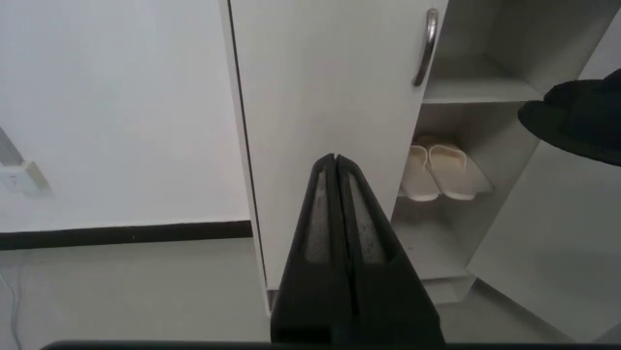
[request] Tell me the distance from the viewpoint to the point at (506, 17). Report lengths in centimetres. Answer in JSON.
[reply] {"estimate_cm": 59.3}
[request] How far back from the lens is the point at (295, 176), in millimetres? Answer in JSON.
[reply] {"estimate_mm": 466}
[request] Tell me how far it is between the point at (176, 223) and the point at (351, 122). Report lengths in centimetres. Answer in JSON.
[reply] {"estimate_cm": 66.1}
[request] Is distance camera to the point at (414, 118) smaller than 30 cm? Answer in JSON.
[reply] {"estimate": false}
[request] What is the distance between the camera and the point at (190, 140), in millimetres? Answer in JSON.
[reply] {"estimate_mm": 725}
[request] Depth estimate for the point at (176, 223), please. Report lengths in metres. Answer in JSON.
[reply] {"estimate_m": 0.883}
